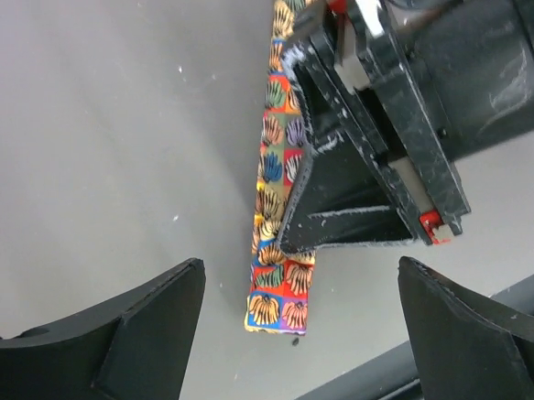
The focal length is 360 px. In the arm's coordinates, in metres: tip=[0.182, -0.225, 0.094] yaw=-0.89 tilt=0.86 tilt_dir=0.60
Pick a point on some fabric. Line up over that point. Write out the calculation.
Fabric: pixel (279, 276)
Going straight down, the gripper lands at: (292, 253)
Error right in the image ≈ -0.006 m
Error up in the image ≈ -0.016 m
Image right, in the arm's axes = (cos(yaw), sin(yaw)) = (cos(-0.89), sin(-0.89)) = (0.629, -0.777)
Image up, in the arm's axes = (-sin(yaw), cos(yaw)) = (0.777, 0.629)
Move = error right × image right + error up × image up = -0.006 × (0.629, -0.777) + (-0.016) × (0.777, 0.629) = (-0.016, -0.005) m
New position = tip + move = (0.182, -0.225) + (-0.016, -0.005) = (0.166, -0.230) m
Distance to move = √((-0.016)² + (-0.005)²) = 0.017 m
Already lined up (within 0.02 m)? 0.017 < 0.02, so yes
